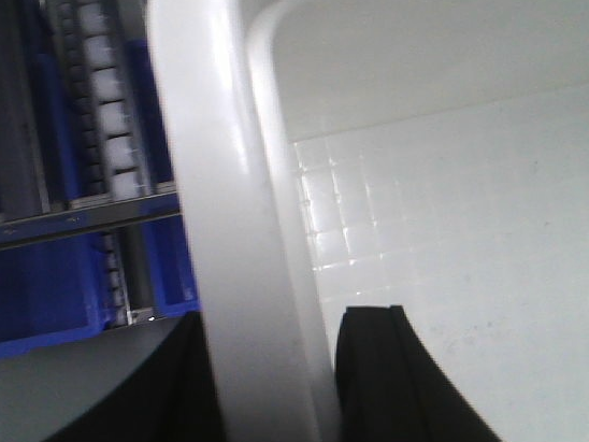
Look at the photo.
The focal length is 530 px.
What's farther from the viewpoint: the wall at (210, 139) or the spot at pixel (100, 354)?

The spot at pixel (100, 354)

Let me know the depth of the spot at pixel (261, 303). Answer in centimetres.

About 8.5 centimetres

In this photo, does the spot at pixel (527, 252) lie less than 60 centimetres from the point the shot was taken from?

Yep

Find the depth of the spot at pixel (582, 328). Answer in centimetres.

About 30.1 centimetres

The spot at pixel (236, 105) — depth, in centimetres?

About 9.1 centimetres

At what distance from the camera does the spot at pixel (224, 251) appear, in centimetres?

About 8.7 centimetres

